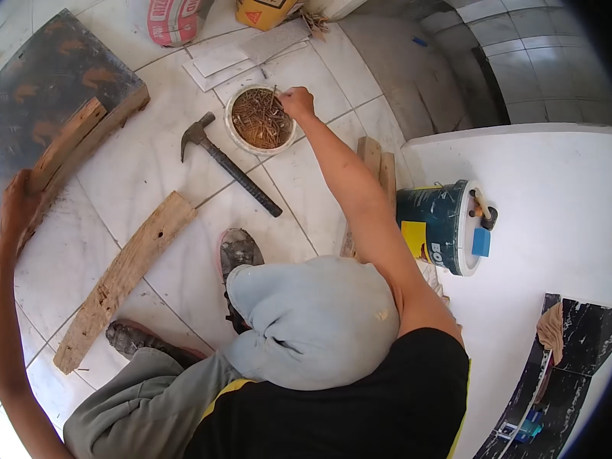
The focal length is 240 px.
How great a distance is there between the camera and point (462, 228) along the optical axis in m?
0.544

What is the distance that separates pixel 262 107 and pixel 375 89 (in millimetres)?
503

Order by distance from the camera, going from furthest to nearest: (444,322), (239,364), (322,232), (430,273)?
(430,273) → (322,232) → (239,364) → (444,322)

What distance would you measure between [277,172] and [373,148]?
0.343 metres

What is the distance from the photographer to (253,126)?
0.540m

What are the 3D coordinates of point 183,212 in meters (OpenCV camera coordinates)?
(-0.248, -0.035, 0.434)

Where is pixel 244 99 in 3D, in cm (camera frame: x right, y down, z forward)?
(-14.7, -33.0, 51.9)

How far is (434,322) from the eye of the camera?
0.174 m

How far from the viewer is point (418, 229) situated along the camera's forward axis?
681 mm

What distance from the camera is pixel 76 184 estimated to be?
0.336 metres

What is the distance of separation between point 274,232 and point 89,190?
1.582 ft

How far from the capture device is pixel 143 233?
1.307ft

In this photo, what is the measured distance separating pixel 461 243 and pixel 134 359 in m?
0.813

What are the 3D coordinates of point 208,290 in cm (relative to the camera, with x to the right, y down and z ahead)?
(-23.4, 14.8, 52.3)

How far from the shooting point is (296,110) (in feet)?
1.504

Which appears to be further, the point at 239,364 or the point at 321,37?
the point at 321,37

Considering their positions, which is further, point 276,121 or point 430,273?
point 430,273

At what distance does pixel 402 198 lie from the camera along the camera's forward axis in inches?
30.08

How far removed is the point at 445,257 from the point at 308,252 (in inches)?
16.47

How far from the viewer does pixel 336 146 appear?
401mm

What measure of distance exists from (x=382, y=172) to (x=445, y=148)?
0.275m

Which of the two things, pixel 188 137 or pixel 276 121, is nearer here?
pixel 188 137

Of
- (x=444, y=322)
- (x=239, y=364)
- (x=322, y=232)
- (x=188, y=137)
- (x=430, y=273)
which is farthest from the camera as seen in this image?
(x=430, y=273)
